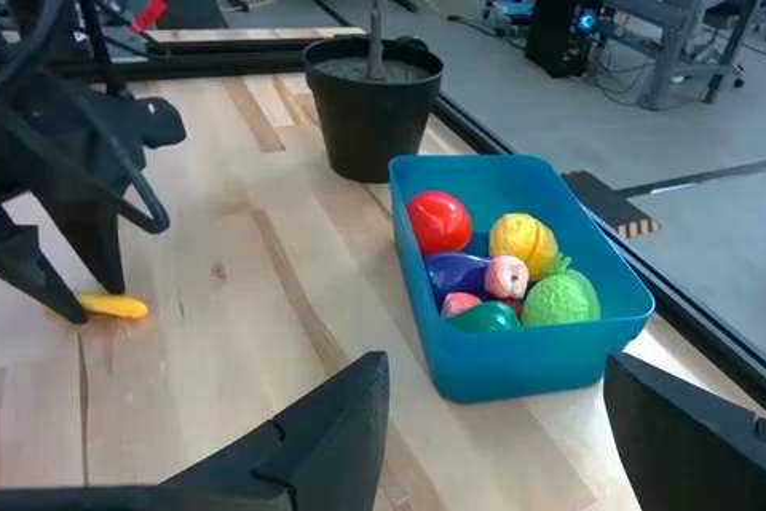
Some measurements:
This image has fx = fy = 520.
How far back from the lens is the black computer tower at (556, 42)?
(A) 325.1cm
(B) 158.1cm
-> A
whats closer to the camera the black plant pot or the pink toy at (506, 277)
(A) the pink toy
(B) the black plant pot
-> A
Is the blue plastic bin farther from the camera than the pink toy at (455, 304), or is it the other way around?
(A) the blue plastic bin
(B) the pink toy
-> B
